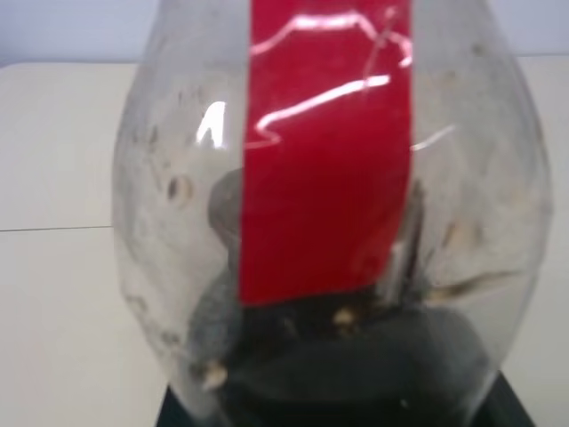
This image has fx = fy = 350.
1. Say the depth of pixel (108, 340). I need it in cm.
15.4 centimetres.
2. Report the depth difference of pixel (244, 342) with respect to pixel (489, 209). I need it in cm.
-10.5 centimetres.
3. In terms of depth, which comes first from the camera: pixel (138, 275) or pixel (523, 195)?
Pixel (138, 275).
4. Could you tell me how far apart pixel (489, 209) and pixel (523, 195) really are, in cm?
2.9 centimetres.
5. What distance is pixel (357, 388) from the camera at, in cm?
6.4 centimetres.
